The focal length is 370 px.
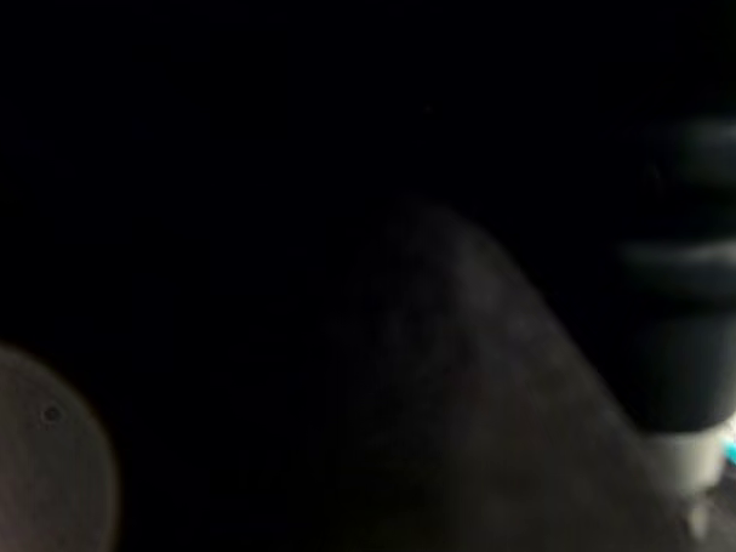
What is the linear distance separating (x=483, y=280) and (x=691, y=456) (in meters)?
0.062

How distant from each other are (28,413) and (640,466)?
14.8 centimetres

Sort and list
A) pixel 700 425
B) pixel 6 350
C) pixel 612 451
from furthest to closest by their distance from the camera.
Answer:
pixel 6 350, pixel 700 425, pixel 612 451

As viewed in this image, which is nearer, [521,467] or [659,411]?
[521,467]

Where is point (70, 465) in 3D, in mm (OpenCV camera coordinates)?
(-70, 44, 86)

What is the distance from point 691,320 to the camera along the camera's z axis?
77 mm

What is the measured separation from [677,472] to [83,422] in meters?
0.138

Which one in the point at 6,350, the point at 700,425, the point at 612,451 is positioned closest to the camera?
the point at 612,451

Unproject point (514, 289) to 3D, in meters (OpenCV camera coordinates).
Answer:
(0.035, 0.003, 0.086)

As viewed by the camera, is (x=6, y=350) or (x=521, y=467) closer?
(x=521, y=467)

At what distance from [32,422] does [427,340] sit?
0.109 metres

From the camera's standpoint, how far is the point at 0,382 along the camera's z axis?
0.120m

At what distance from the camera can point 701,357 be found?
0.079m

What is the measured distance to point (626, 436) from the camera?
6.3cm

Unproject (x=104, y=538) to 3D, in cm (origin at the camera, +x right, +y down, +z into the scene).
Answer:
(-6.2, 6.2, 8.5)

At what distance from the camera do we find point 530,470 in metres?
0.062

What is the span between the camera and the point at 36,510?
9.4 cm

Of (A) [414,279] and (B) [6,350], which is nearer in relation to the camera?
(A) [414,279]

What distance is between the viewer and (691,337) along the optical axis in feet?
0.257

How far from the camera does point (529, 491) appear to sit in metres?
0.060

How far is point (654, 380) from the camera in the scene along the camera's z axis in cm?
8.3
